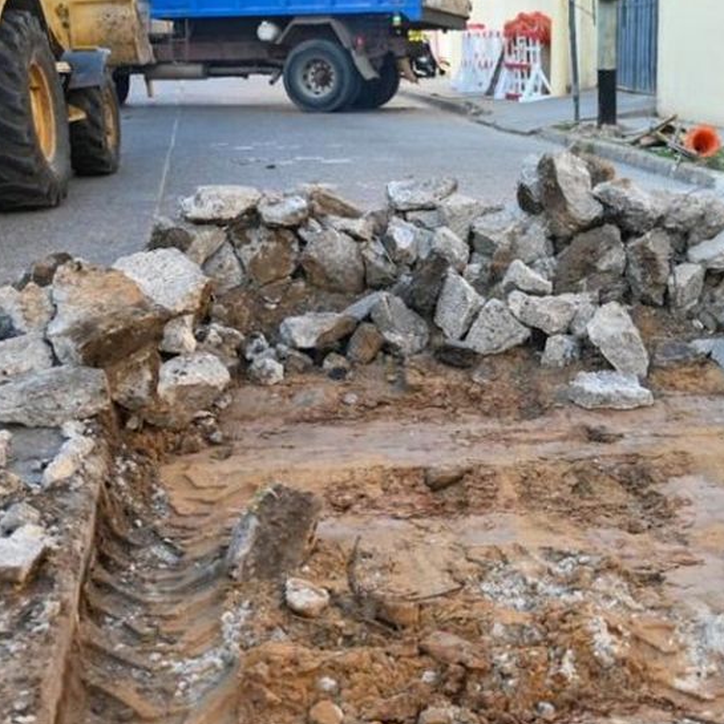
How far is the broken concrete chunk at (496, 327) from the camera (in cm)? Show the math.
Edges: (504, 301), (475, 353)
Real size ≈ 24.8 cm
Size in pixels = √((504 − 475)² + (353 − 301)²) = 60 px
Focal length ≈ 1360 px
Distance = focal length × real size ÷ size in pixels = 1360 × 24.8 ÷ 60 = 562.1 cm
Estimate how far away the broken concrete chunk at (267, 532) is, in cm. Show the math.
Edges: (273, 485), (273, 580)
Real size ≈ 26.5 cm
Size in pixels = 580 − 485 = 95 px
Distance = focal length × real size ÷ size in pixels = 1360 × 26.5 ÷ 95 = 379.4 cm
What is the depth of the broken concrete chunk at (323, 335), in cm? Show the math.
Edges: (278, 335), (357, 324)
Real size ≈ 33.8 cm
Size in pixels = √((357 − 278)² + (335 − 324)²) = 80 px
Distance = focal length × real size ÷ size in pixels = 1360 × 33.8 ÷ 80 = 574.6 cm
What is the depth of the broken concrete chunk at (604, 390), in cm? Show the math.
Edges: (565, 391), (652, 393)
Real size ≈ 33.8 cm
Size in pixels = √((652 − 565)² + (393 − 391)²) = 87 px
Distance = focal length × real size ÷ size in pixels = 1360 × 33.8 ÷ 87 = 528.4 cm
